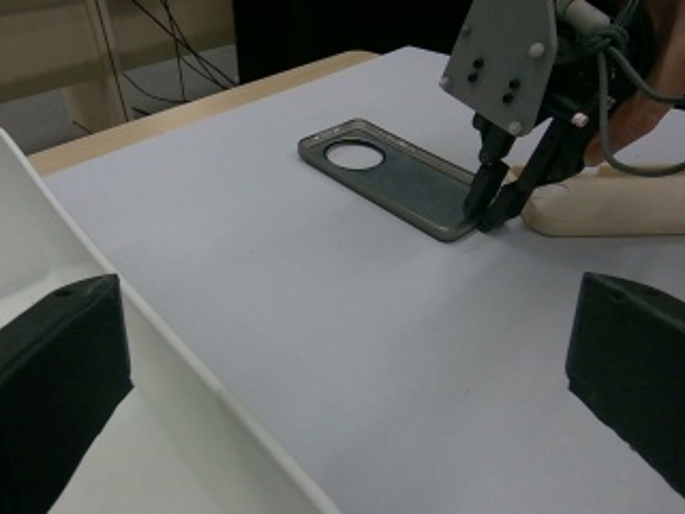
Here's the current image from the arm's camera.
<question>What's the camera-distance offset of the spot at pixel (315, 178) beyond the spot at pixel (133, 480)?</question>
<answer>198 millimetres</answer>
<question>What's the camera-distance offset of the spot at pixel (491, 172) beyond the spot at pixel (662, 46)?</question>
<answer>71 millimetres</answer>
<question>Distance between the spot at pixel (662, 46) and the spot at pixel (108, 444) please</question>
<answer>321 millimetres</answer>
